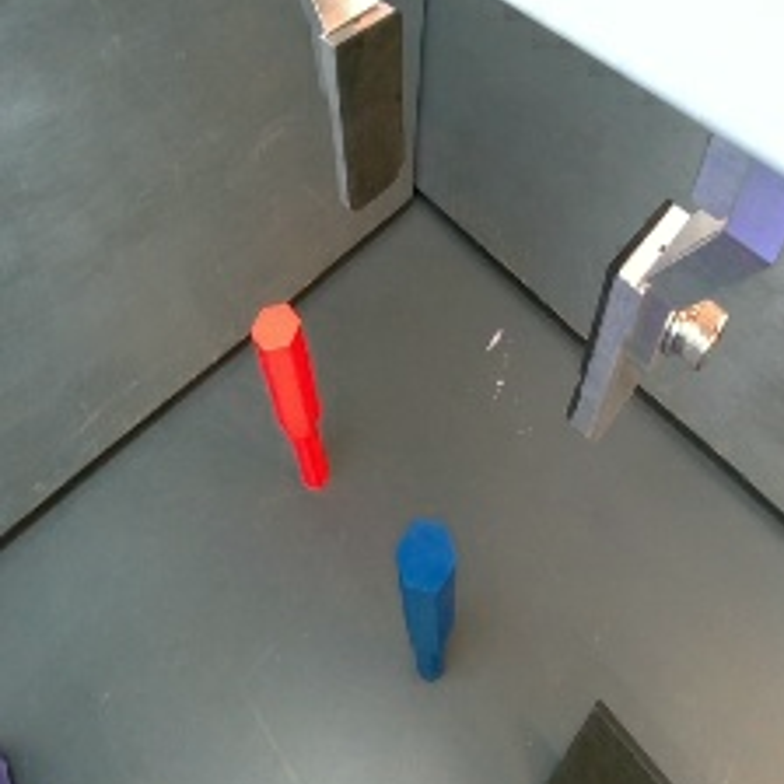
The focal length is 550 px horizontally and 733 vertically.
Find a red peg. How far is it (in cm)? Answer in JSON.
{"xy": [278, 337], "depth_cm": 24.6}
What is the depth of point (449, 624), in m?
0.232
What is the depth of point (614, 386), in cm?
12.4
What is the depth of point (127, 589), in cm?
29.5
